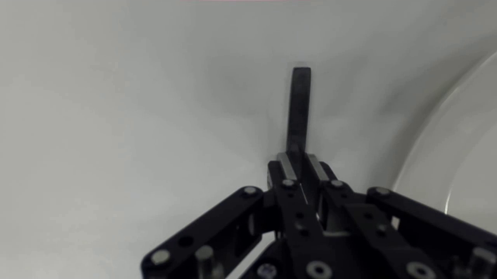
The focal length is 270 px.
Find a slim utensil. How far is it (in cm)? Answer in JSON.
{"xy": [298, 108], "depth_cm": 15.9}
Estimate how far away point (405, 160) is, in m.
0.165
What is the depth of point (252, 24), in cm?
14.4
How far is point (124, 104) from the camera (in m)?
0.159
